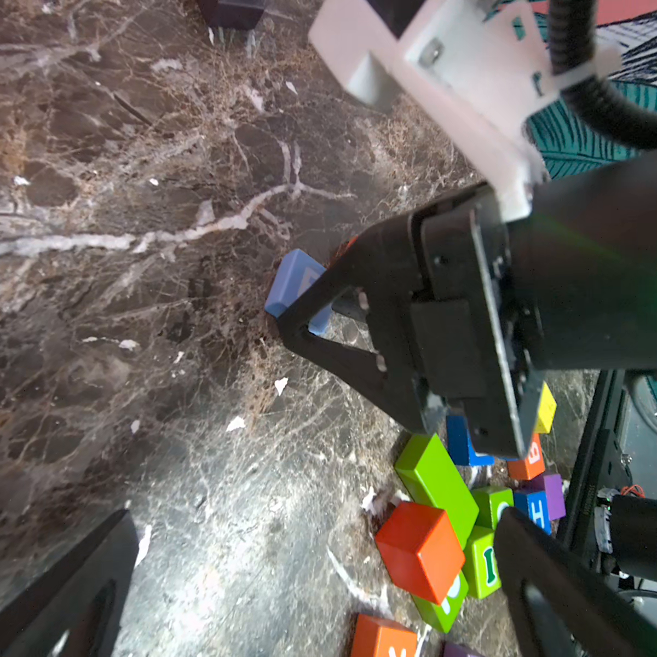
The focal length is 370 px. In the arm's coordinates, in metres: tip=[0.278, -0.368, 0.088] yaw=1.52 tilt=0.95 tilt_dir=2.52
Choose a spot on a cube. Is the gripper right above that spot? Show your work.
Cube: at (383, 637)
Spot straight below the gripper: (209, 494)
Error right in the picture ~ 0.082 m
Error up in the picture ~ -0.063 m
Picture right, in the arm's axes = (cos(yaw), sin(yaw)) = (cos(1.52), sin(1.52)) = (0.051, 0.999)
Picture up, in the arm's axes = (-sin(yaw), cos(yaw)) = (-0.999, 0.051)
Move = error right * picture right + error up * picture up = 0.082 * (0.051, 0.999) + (-0.063) * (-0.999, 0.051) = (0.067, 0.079) m
Goal = tip + move = (0.278, -0.368) + (0.067, 0.079) = (0.345, -0.289) m
Length of the move = sqrt(0.067**2 + 0.079**2) = 0.104 m
Lined up (within 0.02 m)? 0.104 >= 0.02, so no
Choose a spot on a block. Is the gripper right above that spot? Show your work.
Block: at (419, 548)
Spot straight below the gripper: (209, 494)
Error right in the picture ~ 0.094 m
Error up in the picture ~ -0.028 m
Picture right, in the arm's axes = (cos(yaw), sin(yaw)) = (cos(1.52), sin(1.52)) = (0.051, 0.999)
Picture up, in the arm's axes = (-sin(yaw), cos(yaw)) = (-0.999, 0.051)
Move = error right * picture right + error up * picture up = 0.094 * (0.051, 0.999) + (-0.028) * (-0.999, 0.051) = (0.033, 0.092) m
Goal = tip + move = (0.278, -0.368) + (0.033, 0.092) = (0.311, -0.276) m
Length of the move = sqrt(0.033**2 + 0.092**2) = 0.098 m
Lined up (within 0.02 m)? 0.098 >= 0.02, so no
